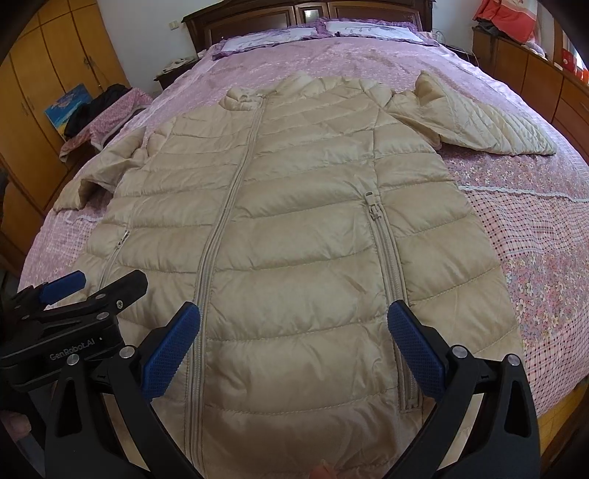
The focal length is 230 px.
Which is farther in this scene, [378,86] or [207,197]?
[378,86]

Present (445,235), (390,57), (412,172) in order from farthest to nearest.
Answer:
1. (390,57)
2. (412,172)
3. (445,235)

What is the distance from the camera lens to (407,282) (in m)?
0.12

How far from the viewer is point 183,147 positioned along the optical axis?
27.1cm

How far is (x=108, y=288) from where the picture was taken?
88 mm

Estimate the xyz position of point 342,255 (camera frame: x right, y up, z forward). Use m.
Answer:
(0.032, -0.009, 0.144)

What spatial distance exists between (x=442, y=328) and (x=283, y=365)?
0.302ft

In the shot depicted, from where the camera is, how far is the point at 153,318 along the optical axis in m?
0.13

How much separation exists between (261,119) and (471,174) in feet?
0.90

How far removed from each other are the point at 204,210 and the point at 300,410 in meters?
0.17

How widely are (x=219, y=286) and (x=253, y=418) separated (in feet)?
0.28

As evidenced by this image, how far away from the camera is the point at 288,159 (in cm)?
20.7

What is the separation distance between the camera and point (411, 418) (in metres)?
0.08

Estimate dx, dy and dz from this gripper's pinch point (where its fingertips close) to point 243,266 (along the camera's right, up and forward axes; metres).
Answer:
(-0.034, 0.020, 0.019)

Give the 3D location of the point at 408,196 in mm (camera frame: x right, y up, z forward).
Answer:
(89, 34, 157)

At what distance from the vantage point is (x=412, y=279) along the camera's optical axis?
0.407ft

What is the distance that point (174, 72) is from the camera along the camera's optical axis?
1236 mm

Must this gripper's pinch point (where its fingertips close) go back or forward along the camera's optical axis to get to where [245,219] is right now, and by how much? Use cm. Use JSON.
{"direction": "forward", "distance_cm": 4.5}

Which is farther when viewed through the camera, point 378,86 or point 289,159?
point 378,86

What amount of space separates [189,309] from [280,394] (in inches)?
2.60

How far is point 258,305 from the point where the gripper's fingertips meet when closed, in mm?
22

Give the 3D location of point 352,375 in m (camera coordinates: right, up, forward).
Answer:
(0.031, -0.071, 0.103)

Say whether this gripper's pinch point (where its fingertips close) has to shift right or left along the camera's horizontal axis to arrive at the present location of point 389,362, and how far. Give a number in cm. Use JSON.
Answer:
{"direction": "right", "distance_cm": 5.1}

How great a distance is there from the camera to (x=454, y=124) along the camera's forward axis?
0.19 metres

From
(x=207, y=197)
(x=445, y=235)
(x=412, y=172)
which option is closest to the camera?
(x=445, y=235)

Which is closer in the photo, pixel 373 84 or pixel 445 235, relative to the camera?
pixel 445 235

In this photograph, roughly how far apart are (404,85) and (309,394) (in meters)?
0.53
